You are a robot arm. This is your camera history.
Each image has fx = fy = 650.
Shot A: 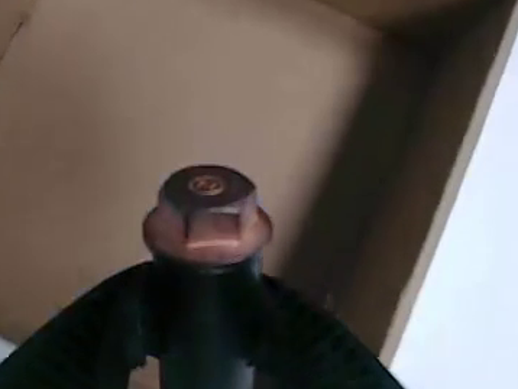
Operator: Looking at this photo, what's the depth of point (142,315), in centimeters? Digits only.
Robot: 12.2
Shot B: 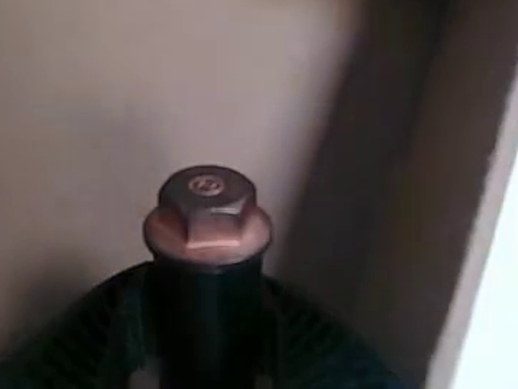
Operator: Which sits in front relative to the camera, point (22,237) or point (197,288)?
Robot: point (197,288)
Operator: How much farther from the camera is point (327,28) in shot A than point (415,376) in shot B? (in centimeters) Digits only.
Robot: 13.8
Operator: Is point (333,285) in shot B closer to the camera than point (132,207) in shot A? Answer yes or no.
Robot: Yes
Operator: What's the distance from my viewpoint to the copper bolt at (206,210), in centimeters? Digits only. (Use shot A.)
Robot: 11.1
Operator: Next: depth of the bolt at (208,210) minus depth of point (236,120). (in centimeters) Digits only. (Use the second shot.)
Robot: -5.7
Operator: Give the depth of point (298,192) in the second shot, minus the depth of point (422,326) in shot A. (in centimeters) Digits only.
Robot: -5.8
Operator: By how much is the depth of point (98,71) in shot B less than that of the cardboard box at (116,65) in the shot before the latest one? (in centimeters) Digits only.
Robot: 6.5
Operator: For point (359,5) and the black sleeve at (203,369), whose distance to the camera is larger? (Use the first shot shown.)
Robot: point (359,5)
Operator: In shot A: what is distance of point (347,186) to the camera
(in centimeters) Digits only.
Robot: 23.1
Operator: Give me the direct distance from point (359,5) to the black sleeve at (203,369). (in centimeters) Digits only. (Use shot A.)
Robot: 16.3
